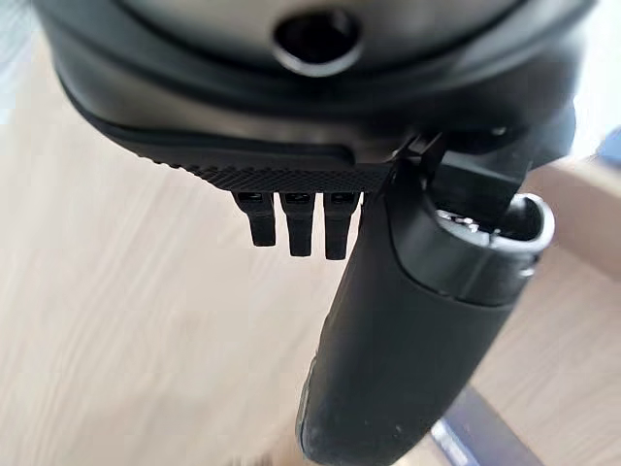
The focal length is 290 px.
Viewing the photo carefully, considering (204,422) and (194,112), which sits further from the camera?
(204,422)

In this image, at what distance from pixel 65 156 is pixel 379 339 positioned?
0.291 m

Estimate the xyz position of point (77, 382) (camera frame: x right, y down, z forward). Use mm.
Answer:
(-289, 162, 346)

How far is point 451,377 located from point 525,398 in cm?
67.4

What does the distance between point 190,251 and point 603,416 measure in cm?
70.9

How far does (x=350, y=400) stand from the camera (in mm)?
79

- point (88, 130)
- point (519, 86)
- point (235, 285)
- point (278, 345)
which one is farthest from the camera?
point (278, 345)

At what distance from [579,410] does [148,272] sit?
72.1 centimetres

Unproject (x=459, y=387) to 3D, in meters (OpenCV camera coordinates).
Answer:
(0.033, 0.035, 0.071)

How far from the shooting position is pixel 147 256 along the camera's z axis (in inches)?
11.68

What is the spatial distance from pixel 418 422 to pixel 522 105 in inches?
2.97

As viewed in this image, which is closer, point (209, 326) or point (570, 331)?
point (209, 326)

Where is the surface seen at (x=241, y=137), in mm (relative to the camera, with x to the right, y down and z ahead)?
(-15, -20, 55)

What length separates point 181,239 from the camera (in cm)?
29.8

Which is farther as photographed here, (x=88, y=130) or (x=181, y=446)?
(x=181, y=446)

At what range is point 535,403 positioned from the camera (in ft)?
1.844

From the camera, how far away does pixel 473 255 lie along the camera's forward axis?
0.054 metres

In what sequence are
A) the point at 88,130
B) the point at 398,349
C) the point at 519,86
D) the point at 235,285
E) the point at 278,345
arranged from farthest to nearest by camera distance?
the point at 278,345 > the point at 235,285 > the point at 88,130 > the point at 398,349 > the point at 519,86

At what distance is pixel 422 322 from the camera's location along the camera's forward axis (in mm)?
63

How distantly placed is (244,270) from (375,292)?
290 mm

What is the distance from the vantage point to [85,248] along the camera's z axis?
0.276 m

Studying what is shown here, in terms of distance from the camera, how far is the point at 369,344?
0.070 m

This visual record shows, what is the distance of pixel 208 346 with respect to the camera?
1.239 ft
